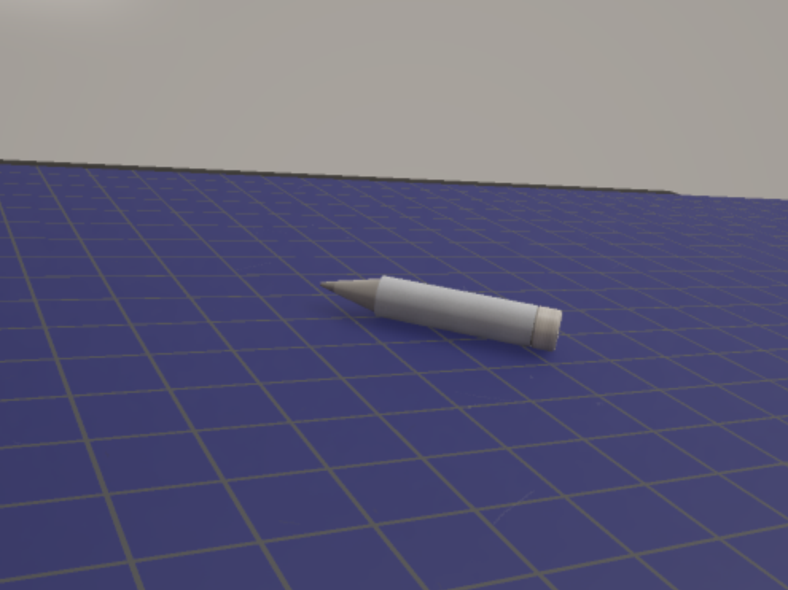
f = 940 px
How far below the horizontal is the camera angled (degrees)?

17°.

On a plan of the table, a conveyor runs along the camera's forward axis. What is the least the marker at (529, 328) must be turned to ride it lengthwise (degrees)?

79°.

